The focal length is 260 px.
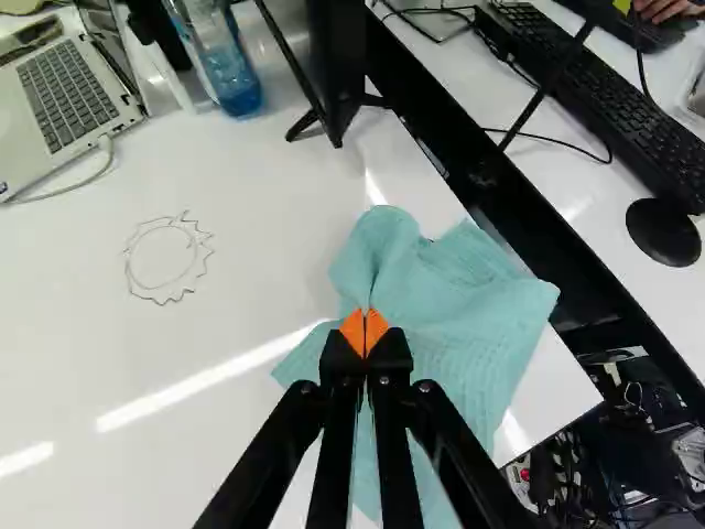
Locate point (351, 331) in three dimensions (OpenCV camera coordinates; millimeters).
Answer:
(-6, 32, 149)

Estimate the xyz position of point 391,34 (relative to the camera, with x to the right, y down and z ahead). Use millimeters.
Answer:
(48, -395, 427)

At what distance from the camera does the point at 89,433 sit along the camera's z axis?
23.2 cm

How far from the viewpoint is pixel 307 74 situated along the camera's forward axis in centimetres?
28.9

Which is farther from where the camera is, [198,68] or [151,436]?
[198,68]

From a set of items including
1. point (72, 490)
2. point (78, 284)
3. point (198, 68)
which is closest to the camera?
point (72, 490)

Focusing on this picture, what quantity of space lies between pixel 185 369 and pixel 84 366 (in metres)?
0.103

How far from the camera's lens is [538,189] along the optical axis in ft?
1.046

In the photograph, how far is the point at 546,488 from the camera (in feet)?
2.312

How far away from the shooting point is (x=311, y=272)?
0.288 metres

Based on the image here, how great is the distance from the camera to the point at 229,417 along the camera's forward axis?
23.9 cm

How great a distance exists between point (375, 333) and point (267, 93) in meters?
0.416

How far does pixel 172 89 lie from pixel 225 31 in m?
0.115

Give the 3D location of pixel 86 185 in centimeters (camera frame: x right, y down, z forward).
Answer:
(-35.6, -11.5, 33.1)

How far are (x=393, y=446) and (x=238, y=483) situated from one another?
0.054m

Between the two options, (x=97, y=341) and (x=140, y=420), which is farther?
(x=97, y=341)

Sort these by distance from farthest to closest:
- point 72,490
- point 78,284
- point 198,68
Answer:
point 198,68 > point 78,284 > point 72,490

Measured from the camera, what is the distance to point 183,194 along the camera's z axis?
0.326 meters

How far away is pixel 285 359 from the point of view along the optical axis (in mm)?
254

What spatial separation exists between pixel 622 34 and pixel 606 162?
12.10 inches

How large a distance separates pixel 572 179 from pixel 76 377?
1.928 ft

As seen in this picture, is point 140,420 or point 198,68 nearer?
point 140,420

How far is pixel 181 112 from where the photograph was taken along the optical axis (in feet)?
1.235
